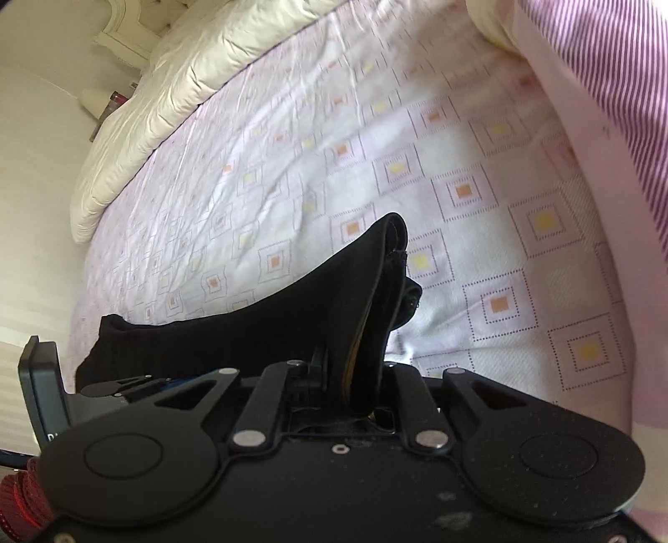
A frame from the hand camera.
Question: Determine whether point (335, 109) or point (114, 359) is closer to the camera.
Answer: Point (335, 109)

Question: Work out how far point (346, 137) is from the camera's viewpoint. Answer in millimetres.
Answer: 264 millimeters

Question: What's the z-distance of point (551, 419) from the camera? Answer in millimetres.
Answer: 54 millimeters

Question: Quick one: point (346, 102) or point (75, 234), which is farther out from the camera?
Answer: Point (75, 234)

Question: At what distance from the camera does point (378, 105) appear? Answer in millimetres.
Answer: 255 millimeters

